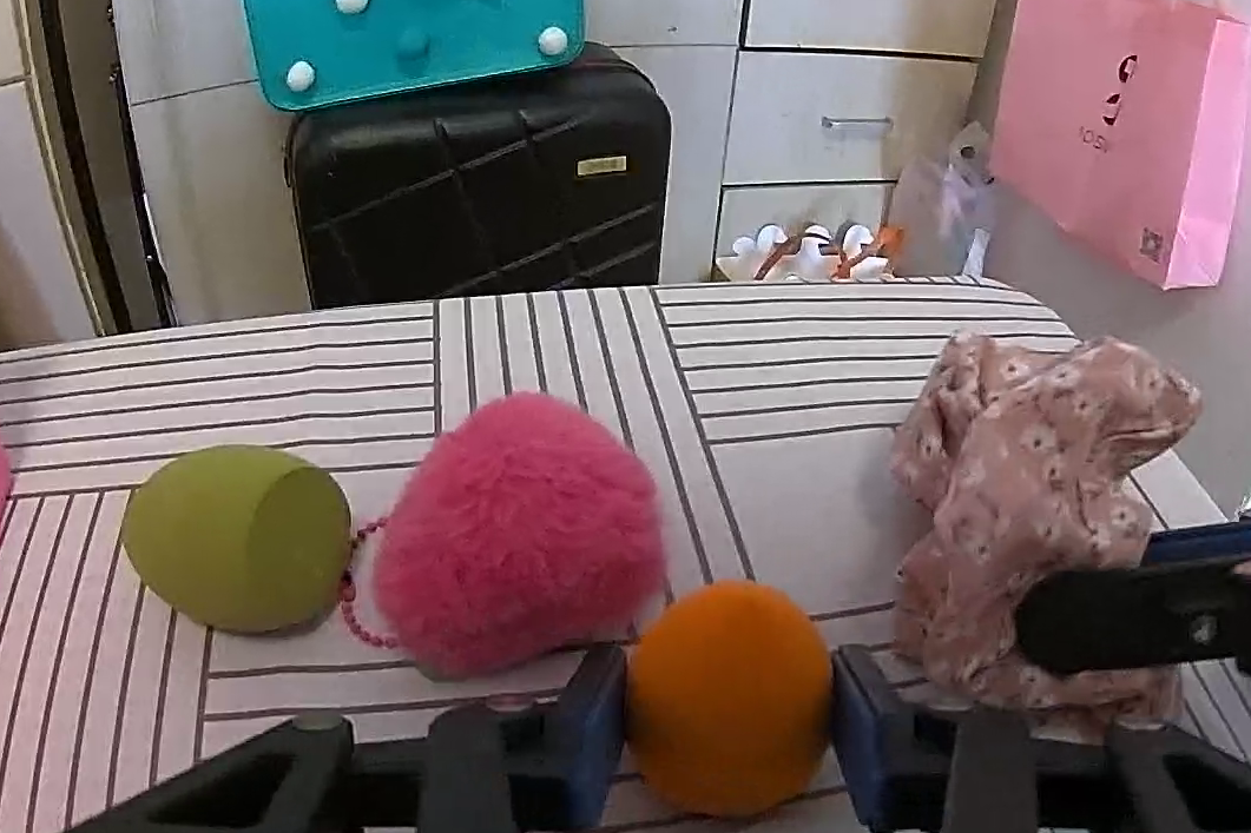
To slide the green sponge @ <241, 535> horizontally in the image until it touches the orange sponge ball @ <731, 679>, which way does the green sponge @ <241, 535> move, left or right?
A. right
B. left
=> A. right
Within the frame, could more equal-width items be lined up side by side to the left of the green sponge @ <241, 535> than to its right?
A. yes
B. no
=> B. no
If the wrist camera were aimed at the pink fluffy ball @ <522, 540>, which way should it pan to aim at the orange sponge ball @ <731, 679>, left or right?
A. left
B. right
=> B. right
